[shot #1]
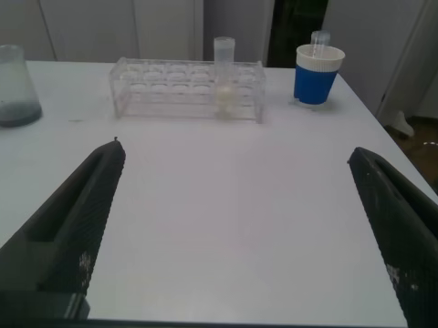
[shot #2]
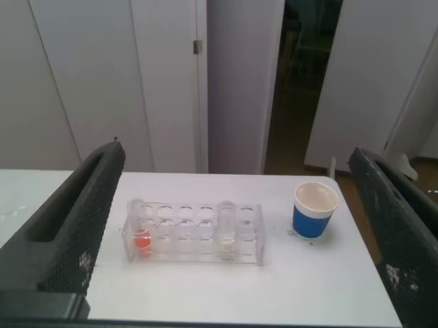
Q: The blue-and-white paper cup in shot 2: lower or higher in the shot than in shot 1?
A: Lower
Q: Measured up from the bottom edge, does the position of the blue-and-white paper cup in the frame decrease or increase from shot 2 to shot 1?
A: Increase
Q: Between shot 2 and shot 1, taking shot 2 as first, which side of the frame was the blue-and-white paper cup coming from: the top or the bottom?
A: The bottom
